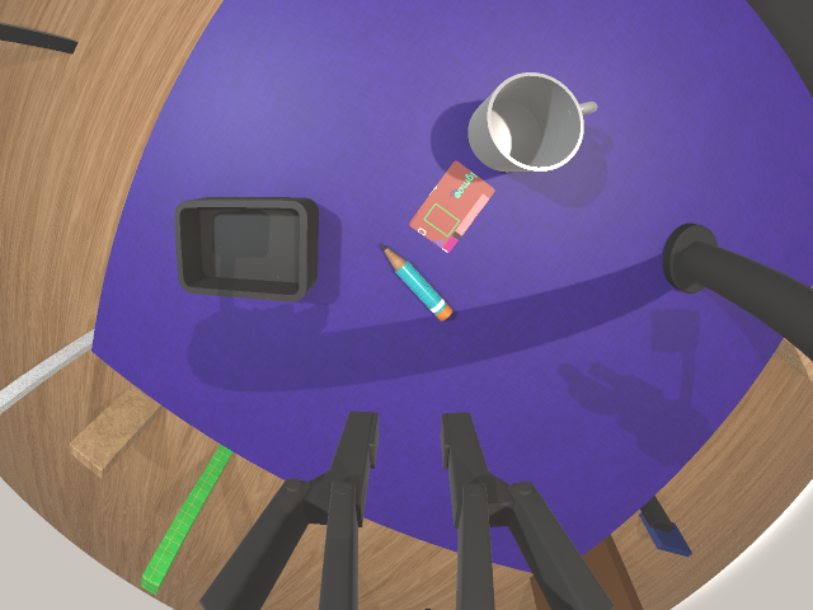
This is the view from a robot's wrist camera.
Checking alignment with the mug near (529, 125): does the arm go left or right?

right

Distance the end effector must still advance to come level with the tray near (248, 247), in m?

about 0.285 meters

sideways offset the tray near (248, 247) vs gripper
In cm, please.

left 18.7 centimeters

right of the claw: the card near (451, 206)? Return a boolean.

true

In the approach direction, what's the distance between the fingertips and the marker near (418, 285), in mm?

about 268 millimeters

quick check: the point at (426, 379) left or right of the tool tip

right

